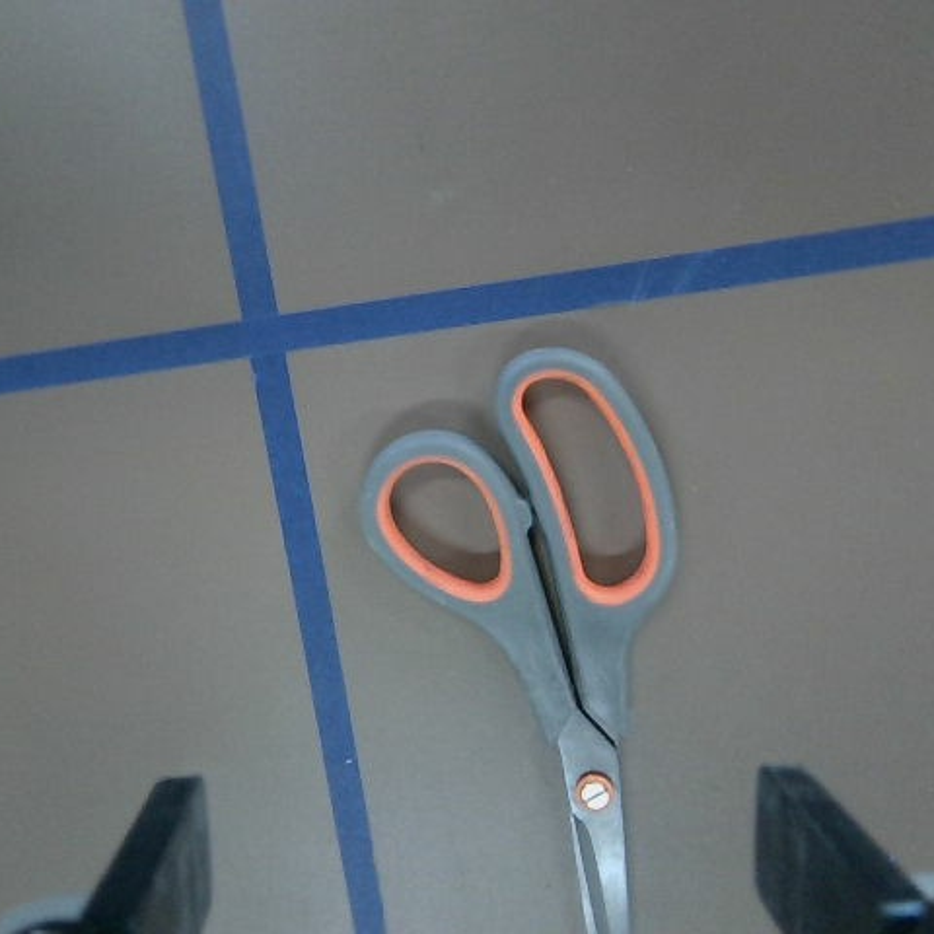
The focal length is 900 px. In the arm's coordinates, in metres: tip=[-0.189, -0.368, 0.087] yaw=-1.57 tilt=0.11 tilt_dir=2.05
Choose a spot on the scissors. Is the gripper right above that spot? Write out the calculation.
Scissors: at (567, 656)
Where the gripper would land: (486, 629)
Error right in the picture ≈ 0.022 m
Error up in the picture ≈ -0.008 m
Picture right, in the arm's axes = (cos(yaw), sin(yaw)) = (cos(-1.57), sin(-1.57)) = (0.001, -1.000)
Picture up, in the arm's axes = (-sin(yaw), cos(yaw)) = (1.000, 0.001)
Move = error right · picture right + error up · picture up = 0.022 · (0.001, -1.000) + (-0.008) · (1.000, 0.001) = (-0.008, -0.022) m
Target = tip + move = (-0.189, -0.368) + (-0.008, -0.022) = (-0.197, -0.390) m
Distance to move = √((-0.008)² + (-0.022)²) = 0.023 m
Lined up (within 0.02 m)? 0.023 ≥ 0.02, so no
